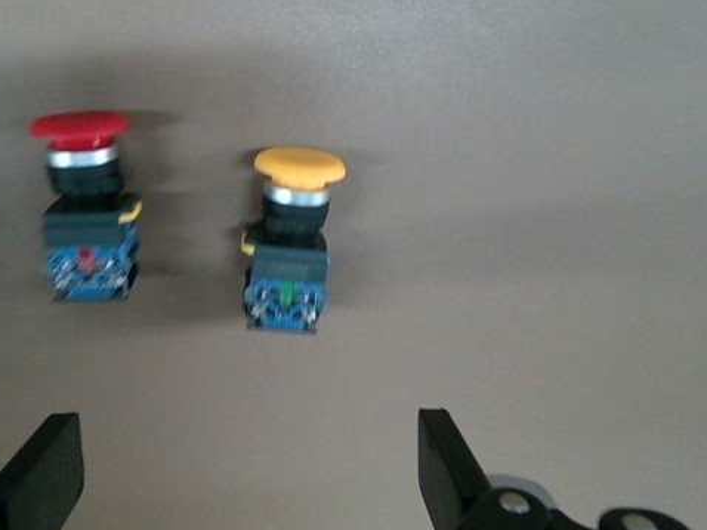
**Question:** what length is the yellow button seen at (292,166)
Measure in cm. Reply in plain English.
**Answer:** Physically, the yellow button seen at (292,166) is about 3.8cm in length.

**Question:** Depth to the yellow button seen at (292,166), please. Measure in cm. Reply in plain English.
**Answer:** The camera is separated from the yellow button seen at (292,166) by 23.8cm.

